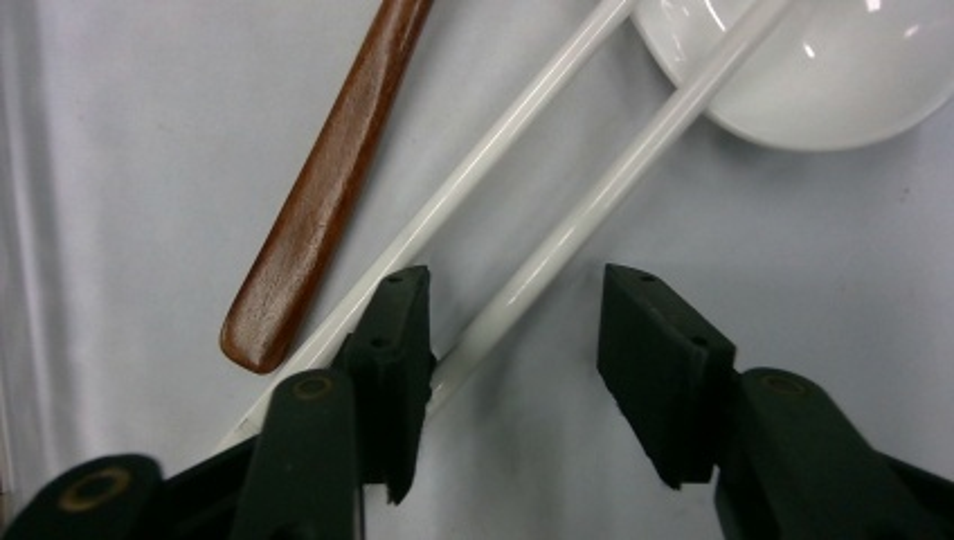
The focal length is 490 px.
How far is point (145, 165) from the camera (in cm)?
11.9
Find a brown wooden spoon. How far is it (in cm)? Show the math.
Position in the image: (282, 280)
Opposite edges: (305, 168), (356, 193)
Span in pixels = √((356 - 305)² + (193 - 168)²) = 57 px
Real span ≈ 1.3 cm
Depth = focal length · real span / span in pixels = 490 · 1.3 / 57 = 11.2 cm
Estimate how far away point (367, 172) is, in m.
0.110
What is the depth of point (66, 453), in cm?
12.7
